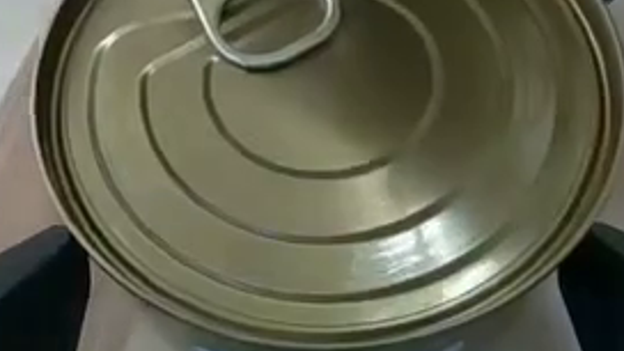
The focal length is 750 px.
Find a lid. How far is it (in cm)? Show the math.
Location: (333, 99)
Edges: (35, 104), (622, 104)
Apparent size = 622 − 35 = 587 px
True size ≈ 7.6 cm
Distance from the camera = focal length × true size ÷ apparent size = 750 × 7.6 ÷ 587 = 9.7 cm
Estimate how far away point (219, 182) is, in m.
0.09
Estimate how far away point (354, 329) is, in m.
0.08
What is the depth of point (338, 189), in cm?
9.0
